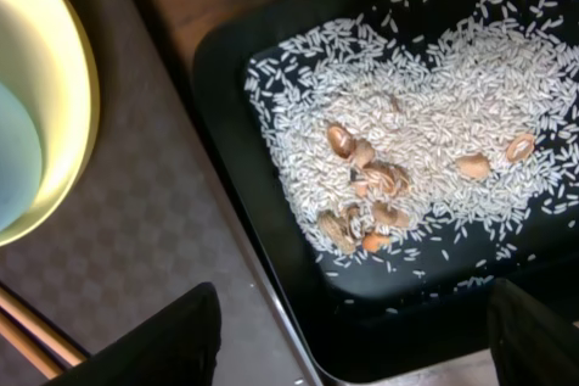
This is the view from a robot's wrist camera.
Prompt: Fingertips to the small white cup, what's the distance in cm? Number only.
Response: 19.7

